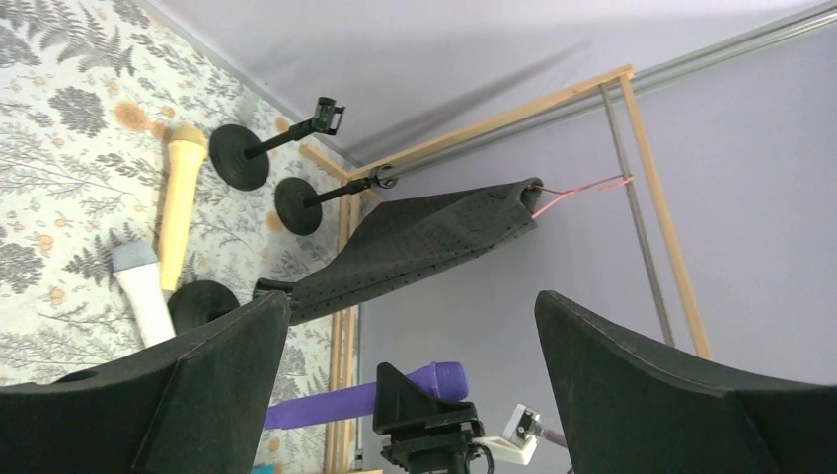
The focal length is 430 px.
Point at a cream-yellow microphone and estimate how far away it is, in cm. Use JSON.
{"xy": [187, 145], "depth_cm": 58.1}
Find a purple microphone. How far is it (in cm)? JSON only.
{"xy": [343, 404], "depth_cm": 46.4}
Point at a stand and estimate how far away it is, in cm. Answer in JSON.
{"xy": [239, 158], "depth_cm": 68.9}
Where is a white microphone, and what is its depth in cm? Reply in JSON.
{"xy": [134, 261], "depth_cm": 48.6}
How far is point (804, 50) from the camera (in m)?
0.687
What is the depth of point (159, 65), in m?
0.618
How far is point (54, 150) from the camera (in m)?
0.478
